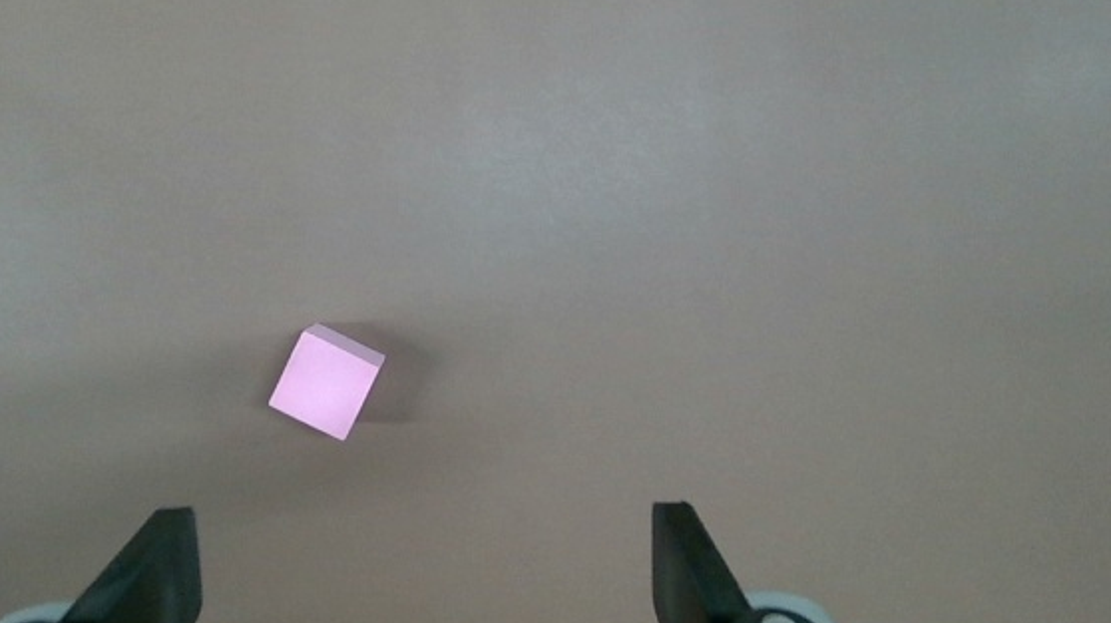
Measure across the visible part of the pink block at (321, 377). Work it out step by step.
Actual size ≈ 6.1 cm
Edges: (289, 362), (365, 398)
Apparent size = sqrt((365 - 289)^2 + (398 - 362)^2) = 84 px
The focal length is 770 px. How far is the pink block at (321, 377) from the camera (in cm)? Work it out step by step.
Depth = focal length * actual size / apparent size = 770 * 6.1 / 84 = 55.9 cm
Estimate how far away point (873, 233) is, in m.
0.63
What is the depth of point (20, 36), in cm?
61.2
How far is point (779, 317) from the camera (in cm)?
63.1
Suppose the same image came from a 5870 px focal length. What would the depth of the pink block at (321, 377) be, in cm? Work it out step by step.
Depth = focal length * actual size / apparent size = 5870 * 6.1 / 84 = 426.3 cm
